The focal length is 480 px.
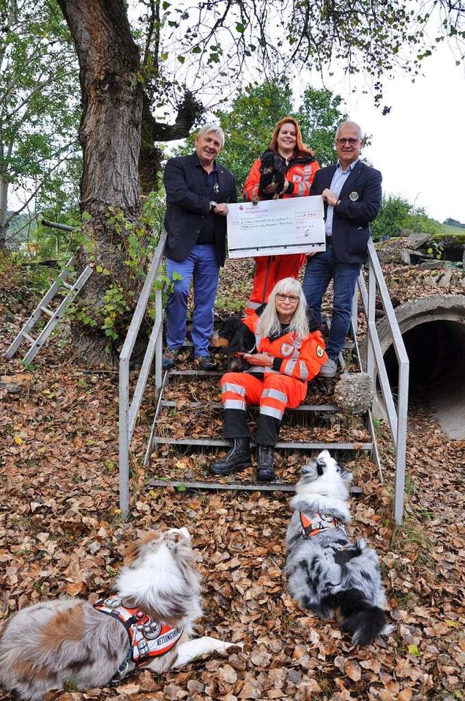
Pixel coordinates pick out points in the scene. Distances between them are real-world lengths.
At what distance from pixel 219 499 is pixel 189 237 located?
268 cm

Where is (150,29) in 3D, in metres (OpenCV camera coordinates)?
(-1.21, -4.72, 7.02)

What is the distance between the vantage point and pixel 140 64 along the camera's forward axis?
6129 mm

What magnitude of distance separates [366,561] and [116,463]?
253 centimetres

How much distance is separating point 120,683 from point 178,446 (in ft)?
7.30

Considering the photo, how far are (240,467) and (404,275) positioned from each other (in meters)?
5.62

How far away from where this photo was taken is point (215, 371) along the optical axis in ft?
17.4

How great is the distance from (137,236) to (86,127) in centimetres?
175

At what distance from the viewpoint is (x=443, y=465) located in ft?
18.7

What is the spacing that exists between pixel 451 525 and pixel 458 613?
42.6 inches

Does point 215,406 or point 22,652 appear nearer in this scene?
point 22,652

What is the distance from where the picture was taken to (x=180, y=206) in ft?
16.5

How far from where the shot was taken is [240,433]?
14.4ft

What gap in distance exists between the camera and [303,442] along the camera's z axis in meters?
4.55

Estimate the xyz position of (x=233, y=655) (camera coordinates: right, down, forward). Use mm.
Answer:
(7, 1829, 2863)

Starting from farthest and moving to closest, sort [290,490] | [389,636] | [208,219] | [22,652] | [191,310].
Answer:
1. [191,310]
2. [208,219]
3. [290,490]
4. [389,636]
5. [22,652]

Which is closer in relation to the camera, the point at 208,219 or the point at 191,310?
the point at 208,219

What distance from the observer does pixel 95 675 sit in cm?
252

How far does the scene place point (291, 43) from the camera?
7199 mm

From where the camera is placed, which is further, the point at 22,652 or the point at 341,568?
the point at 341,568

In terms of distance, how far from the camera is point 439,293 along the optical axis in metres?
7.64

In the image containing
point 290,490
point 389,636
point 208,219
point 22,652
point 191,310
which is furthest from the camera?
point 191,310

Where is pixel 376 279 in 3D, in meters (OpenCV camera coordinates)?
(1.47, -0.72, 4.88)
